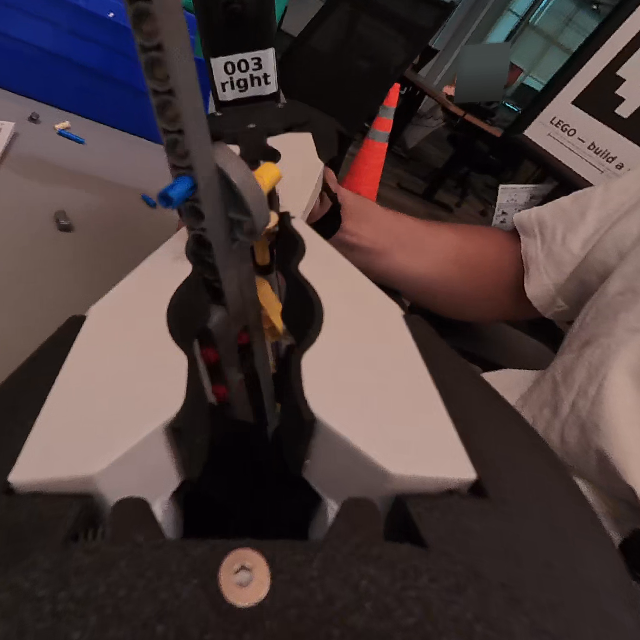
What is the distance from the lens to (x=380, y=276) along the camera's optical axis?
424 mm

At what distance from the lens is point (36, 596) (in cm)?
4.7

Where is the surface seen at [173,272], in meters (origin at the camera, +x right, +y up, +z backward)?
(-0.037, 0.012, -0.104)

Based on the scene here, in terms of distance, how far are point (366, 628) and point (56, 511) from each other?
0.04 metres

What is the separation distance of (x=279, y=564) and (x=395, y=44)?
4.451 ft

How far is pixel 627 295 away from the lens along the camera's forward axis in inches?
14.50

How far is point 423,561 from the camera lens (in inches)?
2.26

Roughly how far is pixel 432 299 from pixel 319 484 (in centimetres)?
39.8

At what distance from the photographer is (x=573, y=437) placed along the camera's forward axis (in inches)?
13.60

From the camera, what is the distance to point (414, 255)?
0.42m

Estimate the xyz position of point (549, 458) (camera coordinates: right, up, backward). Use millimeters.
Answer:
(34, -20, -76)

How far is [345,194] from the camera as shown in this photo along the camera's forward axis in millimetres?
376

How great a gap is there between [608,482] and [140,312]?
0.34m

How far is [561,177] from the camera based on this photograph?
725 mm

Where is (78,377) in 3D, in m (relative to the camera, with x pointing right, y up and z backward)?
(-0.044, -0.010, -0.075)

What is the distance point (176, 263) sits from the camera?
0.11m
